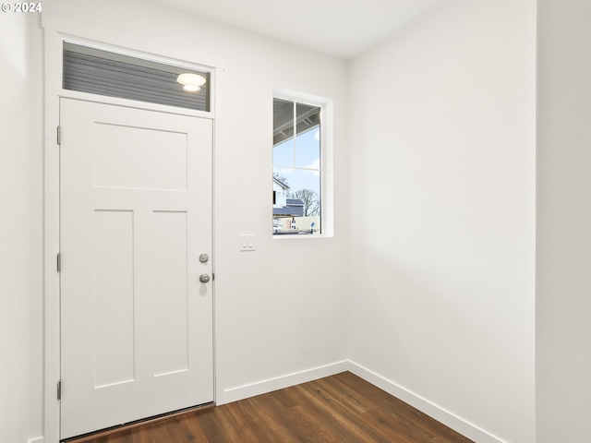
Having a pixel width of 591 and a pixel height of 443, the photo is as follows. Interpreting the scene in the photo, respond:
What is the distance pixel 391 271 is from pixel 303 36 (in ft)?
6.48

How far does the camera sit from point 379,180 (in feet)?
9.15

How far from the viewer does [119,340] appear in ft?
7.07

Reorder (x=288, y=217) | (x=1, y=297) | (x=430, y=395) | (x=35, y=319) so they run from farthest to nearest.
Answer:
1. (x=288, y=217)
2. (x=430, y=395)
3. (x=35, y=319)
4. (x=1, y=297)

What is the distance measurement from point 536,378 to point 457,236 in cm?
156

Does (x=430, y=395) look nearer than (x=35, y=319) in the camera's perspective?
No

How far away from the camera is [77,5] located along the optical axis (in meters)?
2.04

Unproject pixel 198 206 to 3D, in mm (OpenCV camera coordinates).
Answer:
(-690, -108, 2400)

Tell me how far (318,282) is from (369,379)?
903mm

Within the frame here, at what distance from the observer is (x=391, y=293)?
2656 mm

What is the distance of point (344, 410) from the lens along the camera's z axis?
2.38 m

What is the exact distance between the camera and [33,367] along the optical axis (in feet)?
6.28

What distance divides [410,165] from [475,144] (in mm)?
507

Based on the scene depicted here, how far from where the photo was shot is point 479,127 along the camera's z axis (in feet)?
6.72

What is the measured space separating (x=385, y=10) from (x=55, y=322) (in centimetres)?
290

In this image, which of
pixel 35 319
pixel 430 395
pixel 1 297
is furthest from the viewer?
pixel 430 395

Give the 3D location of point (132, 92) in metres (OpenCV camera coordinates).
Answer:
(-1.07, -0.85, 2.23)

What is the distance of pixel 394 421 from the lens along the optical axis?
2.25m

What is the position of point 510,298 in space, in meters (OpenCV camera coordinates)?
(1.20, 0.43, 1.89)

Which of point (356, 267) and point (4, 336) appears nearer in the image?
point (4, 336)

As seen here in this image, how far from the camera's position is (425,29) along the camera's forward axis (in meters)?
2.39

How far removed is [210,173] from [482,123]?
1.80 meters

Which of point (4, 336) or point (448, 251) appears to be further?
point (448, 251)
